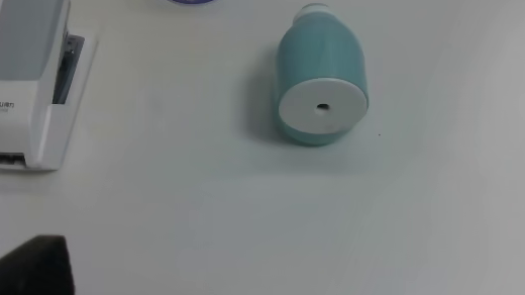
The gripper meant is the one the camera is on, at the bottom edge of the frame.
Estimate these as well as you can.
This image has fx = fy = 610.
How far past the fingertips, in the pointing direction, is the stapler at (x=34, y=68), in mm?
roughly 276 mm
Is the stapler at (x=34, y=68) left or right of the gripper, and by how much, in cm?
18.2 cm left
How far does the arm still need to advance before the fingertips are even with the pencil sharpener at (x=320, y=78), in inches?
roughly 10.1 in
